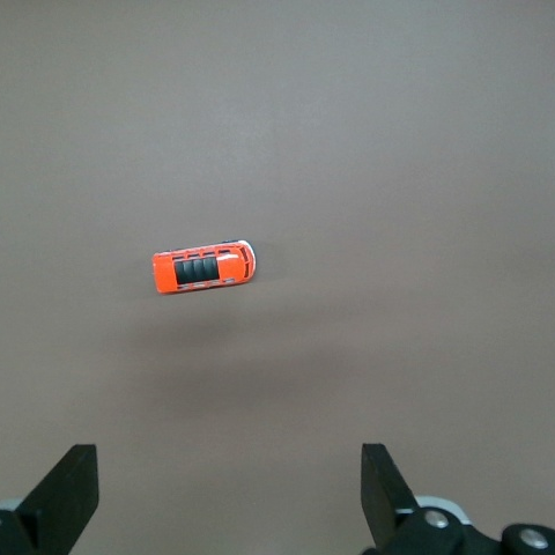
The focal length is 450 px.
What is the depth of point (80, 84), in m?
0.535
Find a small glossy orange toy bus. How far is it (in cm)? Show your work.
Pixel: (221, 265)
Edges: (154, 274), (255, 259)
Apparent span = sqrt((255 - 154)^2 + (274 - 259)^2) = 102 px
Actual span ≈ 12.1 cm
Distance = focal length * actual span / apparent span = 450 * 12.1 / 102 = 53.4 cm
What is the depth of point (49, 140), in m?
0.544
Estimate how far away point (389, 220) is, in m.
0.569
